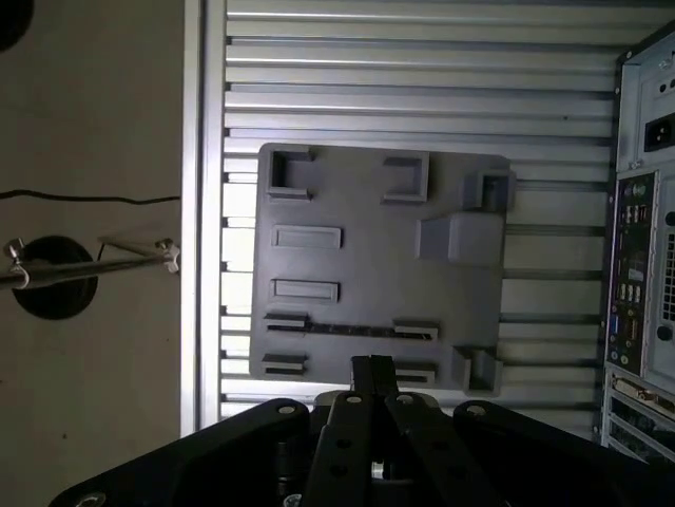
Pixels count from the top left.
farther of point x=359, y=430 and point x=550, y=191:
point x=550, y=191
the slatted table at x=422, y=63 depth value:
0.360 m
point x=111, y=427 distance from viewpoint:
1.171 m
